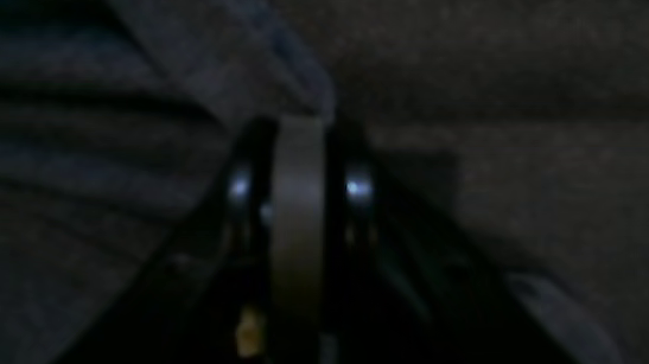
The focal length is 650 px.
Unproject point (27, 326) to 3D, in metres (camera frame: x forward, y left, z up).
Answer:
(0.142, 0.066, -0.032)

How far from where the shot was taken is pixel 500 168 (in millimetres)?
146

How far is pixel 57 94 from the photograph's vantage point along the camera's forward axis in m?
0.132

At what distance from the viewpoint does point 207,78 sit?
0.129 metres

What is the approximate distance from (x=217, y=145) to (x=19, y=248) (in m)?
0.049

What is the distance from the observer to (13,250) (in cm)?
13.9

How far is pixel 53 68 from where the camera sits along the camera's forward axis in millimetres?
129

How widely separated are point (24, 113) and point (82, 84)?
1.5cm

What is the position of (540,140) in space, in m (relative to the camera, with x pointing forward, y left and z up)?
(0.145, -0.048, 0.009)

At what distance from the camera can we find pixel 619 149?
0.478 ft

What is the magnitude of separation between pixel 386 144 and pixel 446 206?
2.0cm

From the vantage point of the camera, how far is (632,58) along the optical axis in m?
0.143

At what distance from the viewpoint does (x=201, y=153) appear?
13.6 cm

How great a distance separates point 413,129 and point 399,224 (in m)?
0.061

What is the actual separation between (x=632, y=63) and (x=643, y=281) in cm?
5.0

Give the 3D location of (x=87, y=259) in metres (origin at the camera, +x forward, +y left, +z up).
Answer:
(0.139, 0.051, -0.017)

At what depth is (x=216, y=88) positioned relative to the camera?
0.129 m

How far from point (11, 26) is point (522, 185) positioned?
4.43 inches
